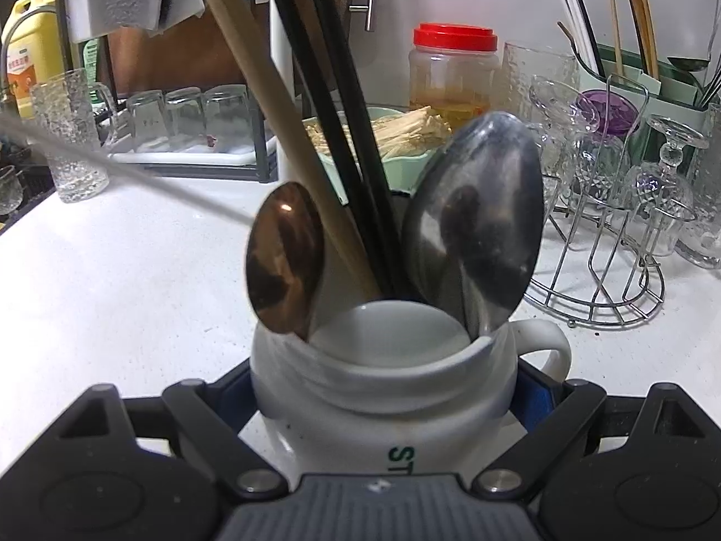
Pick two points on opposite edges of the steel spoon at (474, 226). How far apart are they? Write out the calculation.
True size: about 4.3 cm
Endpoints: (440, 309), (520, 120)
Apparent size = sqrt((520 - 440)^2 + (309 - 120)^2) = 205 px
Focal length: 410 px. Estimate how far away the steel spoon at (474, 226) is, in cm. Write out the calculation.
Distance = focal length * true size / apparent size = 410 * 4.3 / 205 = 8.6 cm
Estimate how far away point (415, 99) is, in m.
0.42
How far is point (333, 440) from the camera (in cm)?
8.4
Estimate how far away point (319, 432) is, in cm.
8.4
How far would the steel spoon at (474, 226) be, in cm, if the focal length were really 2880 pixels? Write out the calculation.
Distance = focal length * true size / apparent size = 2880 * 4.3 / 205 = 60.4 cm
